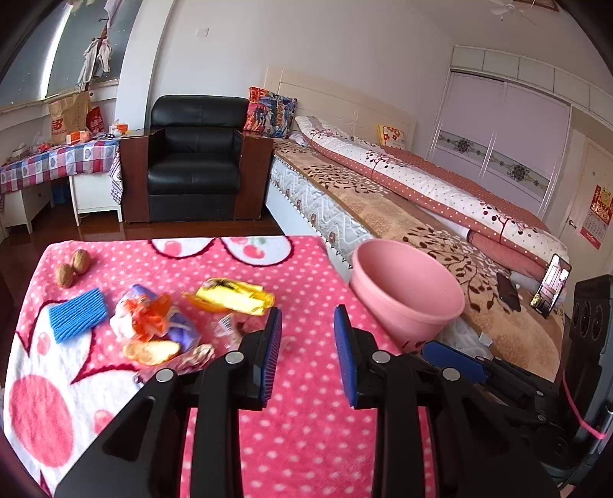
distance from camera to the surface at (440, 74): 6.7 feet
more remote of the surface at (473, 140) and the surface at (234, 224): The surface at (473, 140)
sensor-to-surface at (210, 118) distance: 4.6 feet
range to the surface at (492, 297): 1.3 feet
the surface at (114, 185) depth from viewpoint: 3.1 feet
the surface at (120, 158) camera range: 3.0 feet
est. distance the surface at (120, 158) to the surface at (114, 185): 0.5 feet
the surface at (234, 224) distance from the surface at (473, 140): 9.2 feet
